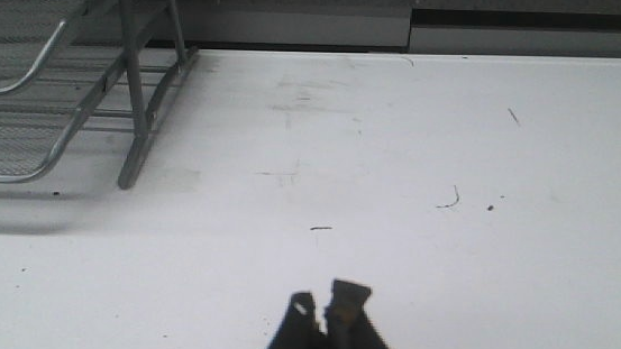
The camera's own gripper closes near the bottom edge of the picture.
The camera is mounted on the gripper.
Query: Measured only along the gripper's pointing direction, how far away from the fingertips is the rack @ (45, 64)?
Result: About 24.0 centimetres
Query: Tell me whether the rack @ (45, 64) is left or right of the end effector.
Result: Left
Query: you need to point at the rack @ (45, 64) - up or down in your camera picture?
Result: Up
